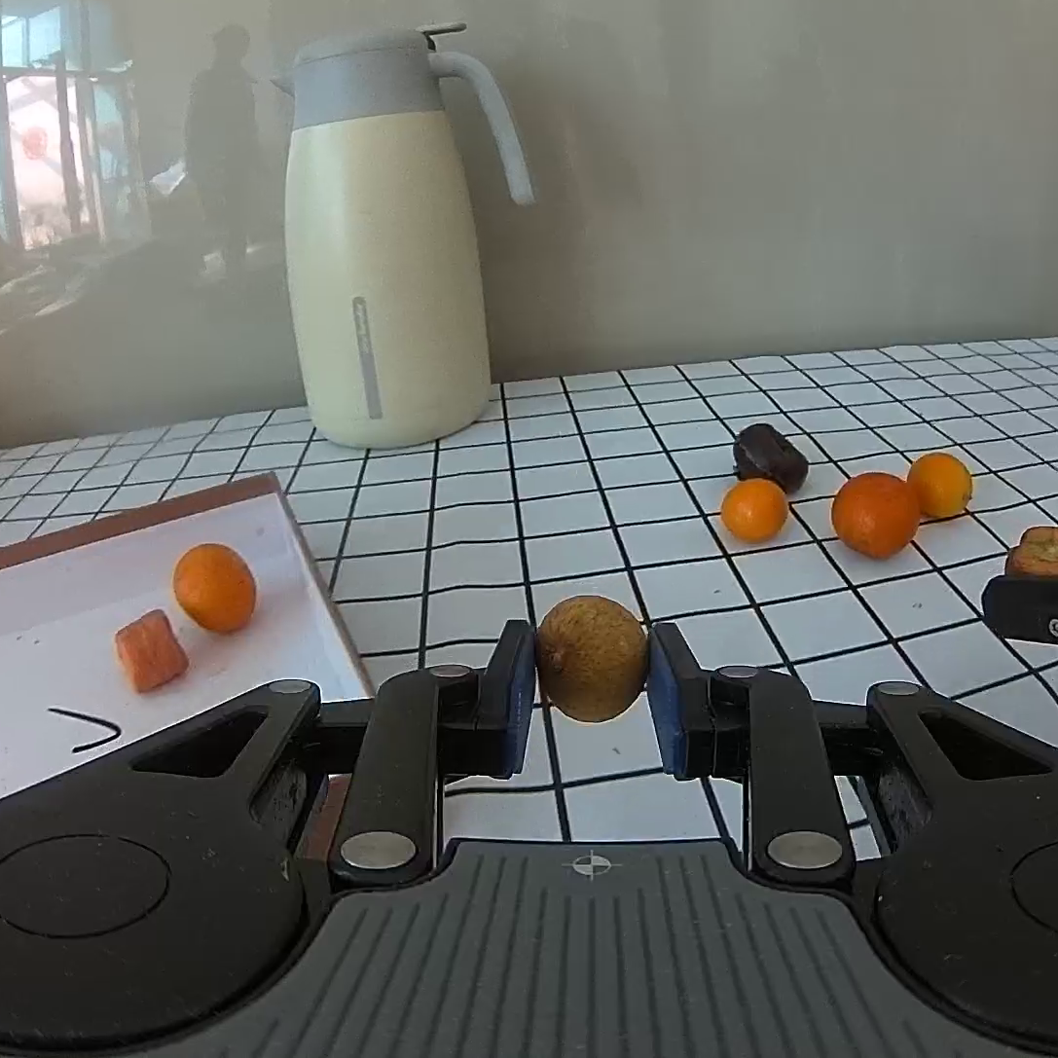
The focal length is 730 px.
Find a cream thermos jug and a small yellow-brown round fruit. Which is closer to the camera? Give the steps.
Cream thermos jug: pixel (383, 250), depth ~ 41.8 cm
Small yellow-brown round fruit: pixel (592, 657), depth ~ 13.5 cm
Depths: 13.5 < 41.8
Answer: small yellow-brown round fruit
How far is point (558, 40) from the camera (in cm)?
50.0
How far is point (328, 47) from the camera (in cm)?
37.1
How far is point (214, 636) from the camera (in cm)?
28.9
